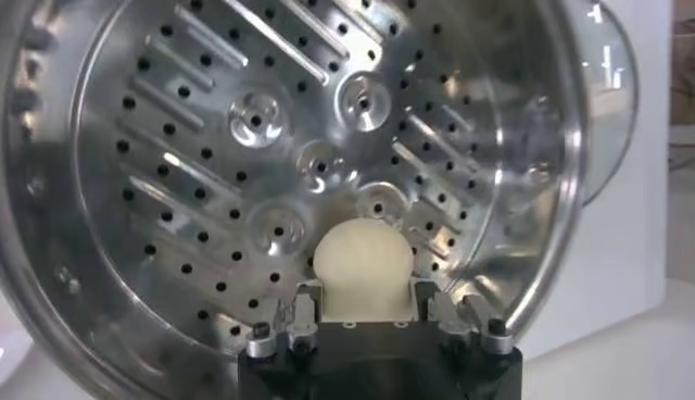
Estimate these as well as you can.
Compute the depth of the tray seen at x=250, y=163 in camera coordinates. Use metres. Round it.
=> approximately 0.23 metres
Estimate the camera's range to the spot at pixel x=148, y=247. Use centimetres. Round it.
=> approximately 22 centimetres
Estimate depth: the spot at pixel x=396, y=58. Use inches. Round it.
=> approximately 10 inches
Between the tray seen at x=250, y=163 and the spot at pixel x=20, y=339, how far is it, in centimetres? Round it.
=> approximately 28 centimetres
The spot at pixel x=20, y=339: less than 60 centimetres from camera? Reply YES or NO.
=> YES
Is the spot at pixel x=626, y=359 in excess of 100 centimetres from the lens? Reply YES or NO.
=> NO
